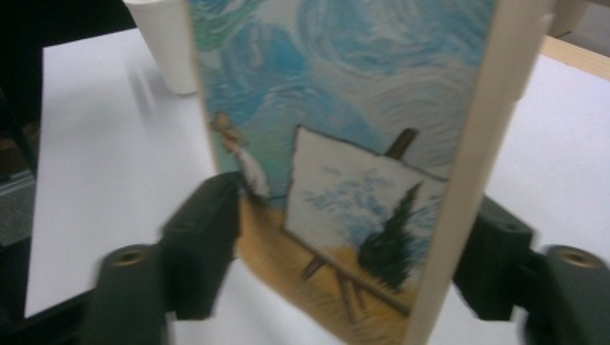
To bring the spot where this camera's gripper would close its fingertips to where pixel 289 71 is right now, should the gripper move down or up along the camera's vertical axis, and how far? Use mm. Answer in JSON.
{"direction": "up", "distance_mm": 31}

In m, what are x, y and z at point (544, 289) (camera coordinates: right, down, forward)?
(0.049, 0.024, 0.063)

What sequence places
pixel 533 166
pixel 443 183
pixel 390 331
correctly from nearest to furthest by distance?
pixel 443 183
pixel 390 331
pixel 533 166

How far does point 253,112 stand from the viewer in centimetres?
8.8

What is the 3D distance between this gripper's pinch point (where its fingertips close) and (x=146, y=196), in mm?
181

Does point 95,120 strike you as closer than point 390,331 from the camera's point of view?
No

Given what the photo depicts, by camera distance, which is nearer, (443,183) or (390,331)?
(443,183)

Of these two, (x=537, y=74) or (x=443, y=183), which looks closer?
(x=443, y=183)

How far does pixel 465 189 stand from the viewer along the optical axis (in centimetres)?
6.4

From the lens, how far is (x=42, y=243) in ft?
0.702

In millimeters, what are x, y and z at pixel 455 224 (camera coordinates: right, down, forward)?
(33, 11, 68)

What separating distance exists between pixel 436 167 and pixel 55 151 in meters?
0.332

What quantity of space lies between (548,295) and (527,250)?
12 mm

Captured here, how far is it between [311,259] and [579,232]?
0.199 metres

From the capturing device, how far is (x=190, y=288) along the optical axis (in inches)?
2.75

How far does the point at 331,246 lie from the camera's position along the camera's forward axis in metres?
0.087

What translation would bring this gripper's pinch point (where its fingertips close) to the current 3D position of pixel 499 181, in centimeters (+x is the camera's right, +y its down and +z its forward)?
(13.3, 0.0, 11.4)

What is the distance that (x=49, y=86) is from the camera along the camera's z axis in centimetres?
35.8

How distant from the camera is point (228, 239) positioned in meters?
0.089

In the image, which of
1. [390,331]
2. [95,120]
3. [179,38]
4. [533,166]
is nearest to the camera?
[390,331]

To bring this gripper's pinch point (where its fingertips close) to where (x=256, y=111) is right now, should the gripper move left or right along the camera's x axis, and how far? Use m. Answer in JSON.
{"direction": "left", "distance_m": 0.022}

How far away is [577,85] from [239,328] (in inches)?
14.43

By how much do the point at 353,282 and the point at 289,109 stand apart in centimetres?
5.0

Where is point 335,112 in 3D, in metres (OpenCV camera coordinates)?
(0.007, -0.014, 0.072)

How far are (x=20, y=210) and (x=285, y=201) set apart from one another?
141.5 centimetres

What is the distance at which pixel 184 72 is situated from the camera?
0.304 m

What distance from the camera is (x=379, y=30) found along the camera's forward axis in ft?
0.198
